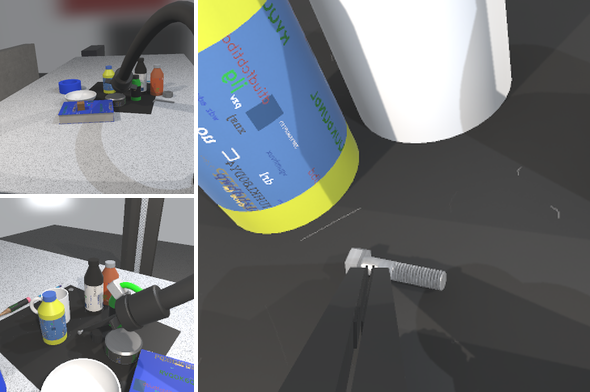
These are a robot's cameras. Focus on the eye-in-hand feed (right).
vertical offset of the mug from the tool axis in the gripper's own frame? Target offset 3.0 in up.
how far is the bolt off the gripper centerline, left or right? 0.3 in to the right, approximately.
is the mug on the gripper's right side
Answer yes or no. yes
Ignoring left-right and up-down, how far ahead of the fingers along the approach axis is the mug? 0.9 in in the pointing direction.
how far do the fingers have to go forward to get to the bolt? Around 0.2 in forward.
